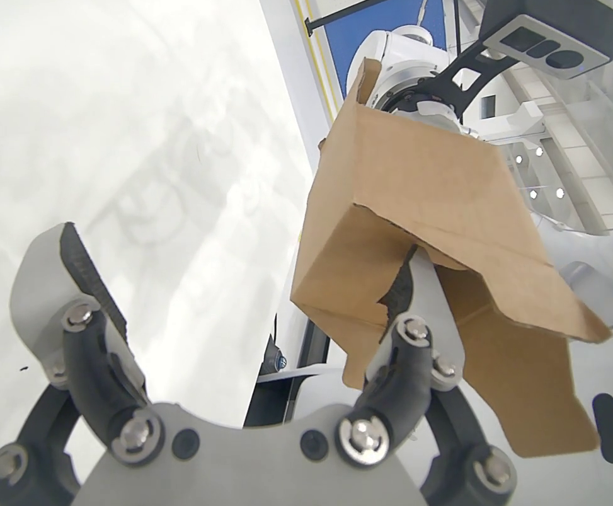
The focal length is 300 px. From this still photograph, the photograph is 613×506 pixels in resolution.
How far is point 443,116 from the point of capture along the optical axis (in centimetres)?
23.3

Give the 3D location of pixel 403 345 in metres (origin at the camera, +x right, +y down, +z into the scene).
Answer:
(0.026, 0.025, 0.088)

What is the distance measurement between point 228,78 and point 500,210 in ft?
1.267

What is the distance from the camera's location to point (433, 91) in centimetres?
25.3

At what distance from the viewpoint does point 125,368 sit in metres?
0.069

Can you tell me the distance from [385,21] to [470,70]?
2.840 m

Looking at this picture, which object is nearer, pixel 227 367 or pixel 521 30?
pixel 521 30

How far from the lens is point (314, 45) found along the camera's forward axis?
2639 millimetres

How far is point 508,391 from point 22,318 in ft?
0.576

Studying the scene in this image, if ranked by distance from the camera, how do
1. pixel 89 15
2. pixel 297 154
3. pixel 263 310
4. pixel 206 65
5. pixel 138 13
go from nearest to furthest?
1. pixel 89 15
2. pixel 138 13
3. pixel 206 65
4. pixel 263 310
5. pixel 297 154

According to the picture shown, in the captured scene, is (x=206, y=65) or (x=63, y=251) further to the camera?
(x=206, y=65)

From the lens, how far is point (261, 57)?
48.2 cm

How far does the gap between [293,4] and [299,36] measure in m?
0.244

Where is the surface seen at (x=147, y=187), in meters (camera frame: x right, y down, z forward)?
(-0.147, -0.060, 0.258)

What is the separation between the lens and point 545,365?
0.405 ft

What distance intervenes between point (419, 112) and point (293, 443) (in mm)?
242

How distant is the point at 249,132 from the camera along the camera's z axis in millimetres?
443

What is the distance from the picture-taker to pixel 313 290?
0.161 metres

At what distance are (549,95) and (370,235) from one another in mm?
6703

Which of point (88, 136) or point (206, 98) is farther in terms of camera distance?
point (206, 98)

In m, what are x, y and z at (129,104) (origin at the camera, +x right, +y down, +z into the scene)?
(-0.155, -0.131, 0.235)

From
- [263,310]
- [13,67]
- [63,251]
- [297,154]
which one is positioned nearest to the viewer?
[63,251]

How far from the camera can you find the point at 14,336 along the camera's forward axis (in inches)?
6.07
